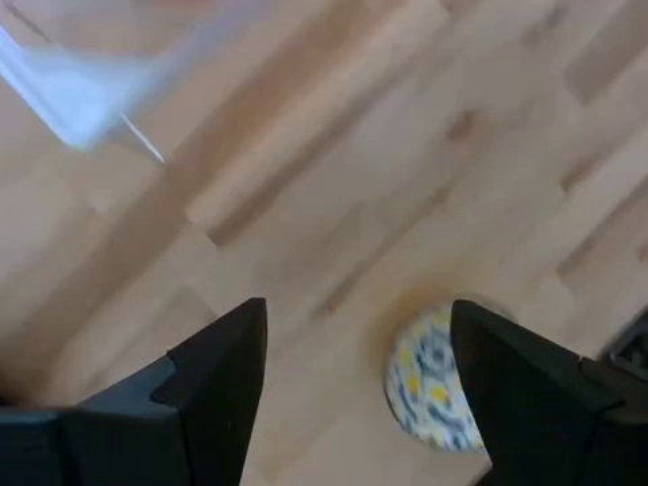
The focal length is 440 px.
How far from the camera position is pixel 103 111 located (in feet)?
0.70

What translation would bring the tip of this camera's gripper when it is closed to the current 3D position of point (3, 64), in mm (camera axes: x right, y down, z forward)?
(-158, -102, 91)

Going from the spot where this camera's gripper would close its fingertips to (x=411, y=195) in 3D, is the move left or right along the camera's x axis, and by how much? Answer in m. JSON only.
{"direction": "right", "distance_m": 0.065}

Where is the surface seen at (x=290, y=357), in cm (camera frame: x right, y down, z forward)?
(-2.8, 9.8, 37.5)

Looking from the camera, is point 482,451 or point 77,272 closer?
point 77,272

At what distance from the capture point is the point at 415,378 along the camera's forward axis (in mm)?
376

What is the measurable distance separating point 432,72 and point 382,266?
0.571 ft

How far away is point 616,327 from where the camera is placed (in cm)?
41.8

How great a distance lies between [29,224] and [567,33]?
488 mm

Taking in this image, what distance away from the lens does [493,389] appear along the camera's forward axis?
8.5cm

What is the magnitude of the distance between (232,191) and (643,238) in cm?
38.9

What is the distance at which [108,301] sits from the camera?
1.154 ft

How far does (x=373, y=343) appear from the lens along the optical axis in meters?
0.39

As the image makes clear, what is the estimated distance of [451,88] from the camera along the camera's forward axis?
1.251ft

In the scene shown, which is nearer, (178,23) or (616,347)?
(178,23)

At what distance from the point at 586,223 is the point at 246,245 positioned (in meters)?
0.32

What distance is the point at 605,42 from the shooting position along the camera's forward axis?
39.9 centimetres

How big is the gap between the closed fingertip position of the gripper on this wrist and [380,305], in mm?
279

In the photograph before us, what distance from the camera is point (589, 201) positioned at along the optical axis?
1.332 feet

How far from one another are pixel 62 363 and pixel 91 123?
230 millimetres

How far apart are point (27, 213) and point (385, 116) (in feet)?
0.98

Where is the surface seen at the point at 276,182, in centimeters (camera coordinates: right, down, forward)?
(-4.0, -5.0, 36.5)

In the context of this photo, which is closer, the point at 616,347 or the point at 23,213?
the point at 23,213

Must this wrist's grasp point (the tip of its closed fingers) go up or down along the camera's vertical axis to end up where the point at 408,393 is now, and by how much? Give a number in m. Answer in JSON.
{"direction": "down", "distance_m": 0.108}

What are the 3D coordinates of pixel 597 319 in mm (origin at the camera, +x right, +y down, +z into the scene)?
(263, 73, 415)
